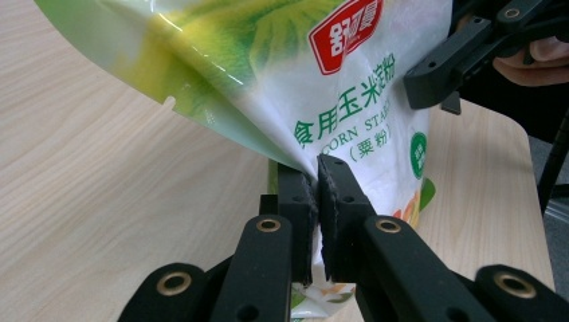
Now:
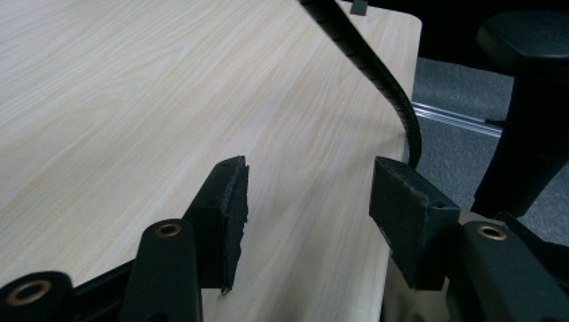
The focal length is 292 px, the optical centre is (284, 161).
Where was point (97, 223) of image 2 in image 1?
out of view
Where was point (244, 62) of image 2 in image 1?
hidden
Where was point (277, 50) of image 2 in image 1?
hidden
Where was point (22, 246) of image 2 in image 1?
out of view
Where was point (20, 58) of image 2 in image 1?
[21, 146]
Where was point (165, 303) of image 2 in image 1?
on the gripper
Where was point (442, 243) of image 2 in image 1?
on the gripper
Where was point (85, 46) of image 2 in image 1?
[111, 131]
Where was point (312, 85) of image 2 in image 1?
hidden
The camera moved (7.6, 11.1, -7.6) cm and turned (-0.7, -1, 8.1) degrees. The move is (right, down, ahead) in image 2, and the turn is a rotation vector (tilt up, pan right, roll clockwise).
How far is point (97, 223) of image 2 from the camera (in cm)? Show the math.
Same point in image 1: out of view, so can't triangulate
Estimated depth ≈ 17.1 cm
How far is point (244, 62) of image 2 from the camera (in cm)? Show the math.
Same point in image 1: hidden, so can't triangulate
Estimated depth ≈ 29.1 cm
